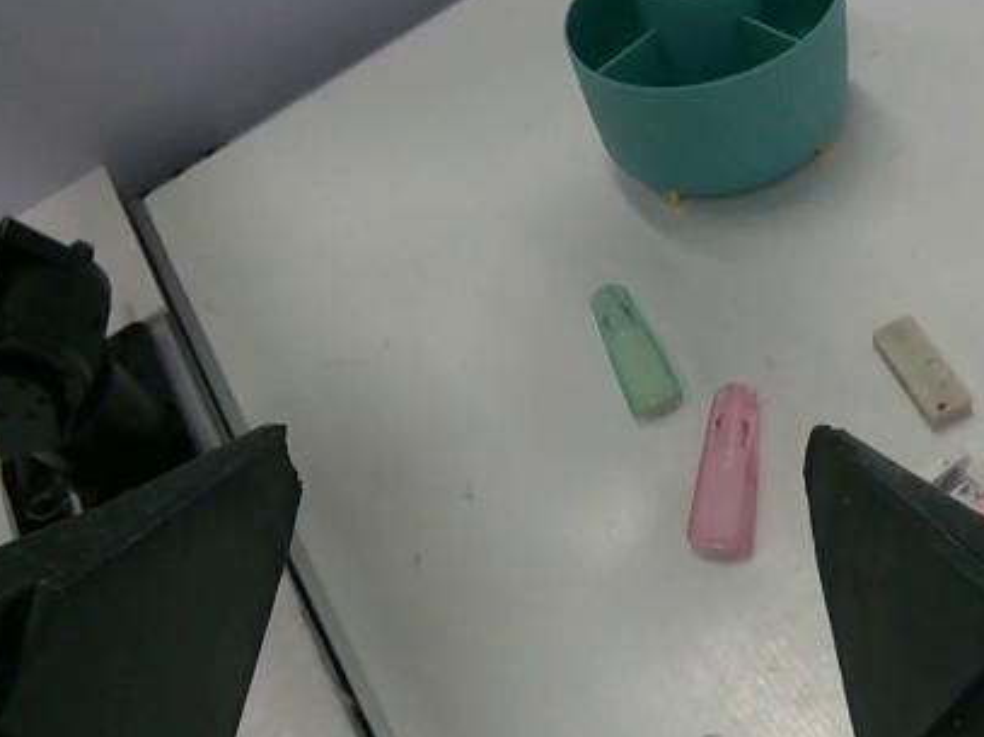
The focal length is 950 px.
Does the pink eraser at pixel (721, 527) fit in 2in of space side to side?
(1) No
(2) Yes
2

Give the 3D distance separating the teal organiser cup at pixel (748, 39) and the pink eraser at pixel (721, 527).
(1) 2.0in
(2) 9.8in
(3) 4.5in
2

